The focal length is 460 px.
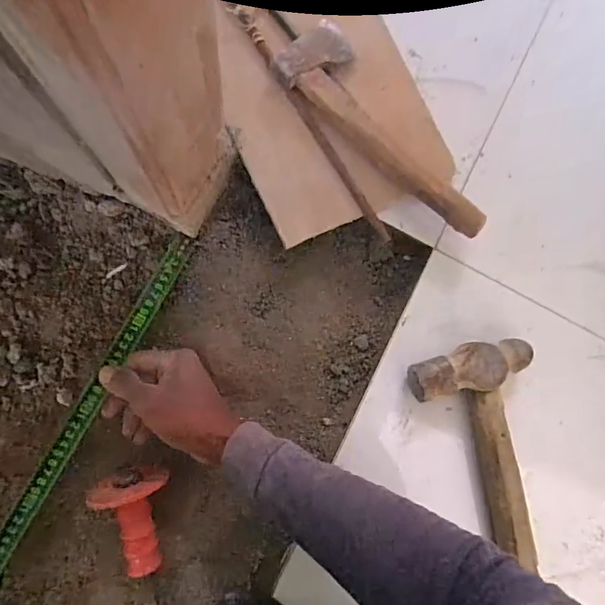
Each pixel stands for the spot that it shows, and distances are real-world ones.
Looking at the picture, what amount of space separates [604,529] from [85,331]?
0.612 m

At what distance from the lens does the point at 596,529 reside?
0.511 metres

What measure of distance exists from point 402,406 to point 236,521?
0.217 meters

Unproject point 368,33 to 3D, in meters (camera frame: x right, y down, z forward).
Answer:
(0.078, -0.317, 0.543)

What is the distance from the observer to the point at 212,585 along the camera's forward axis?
0.480 meters

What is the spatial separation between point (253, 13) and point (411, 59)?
191mm

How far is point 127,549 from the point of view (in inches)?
17.93

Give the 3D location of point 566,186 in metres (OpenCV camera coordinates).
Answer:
(0.313, -0.138, 0.549)

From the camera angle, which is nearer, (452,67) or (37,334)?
(37,334)

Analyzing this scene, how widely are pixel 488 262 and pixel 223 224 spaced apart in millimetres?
304

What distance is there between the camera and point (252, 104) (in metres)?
0.519

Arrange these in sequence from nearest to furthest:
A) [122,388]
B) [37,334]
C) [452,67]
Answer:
[122,388]
[37,334]
[452,67]

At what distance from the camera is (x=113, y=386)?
0.448 metres

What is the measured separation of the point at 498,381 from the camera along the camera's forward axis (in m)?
0.473

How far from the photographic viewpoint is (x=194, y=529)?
0.491m

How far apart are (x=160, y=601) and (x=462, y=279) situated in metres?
0.467

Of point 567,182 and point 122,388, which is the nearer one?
point 122,388

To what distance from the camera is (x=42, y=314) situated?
0.508 meters

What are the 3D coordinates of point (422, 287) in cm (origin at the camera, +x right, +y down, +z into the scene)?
(13.4, -1.6, 51.4)

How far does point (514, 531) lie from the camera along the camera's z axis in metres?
0.463

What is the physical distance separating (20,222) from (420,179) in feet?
1.474

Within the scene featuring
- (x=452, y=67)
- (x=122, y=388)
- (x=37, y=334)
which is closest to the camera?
(x=122, y=388)
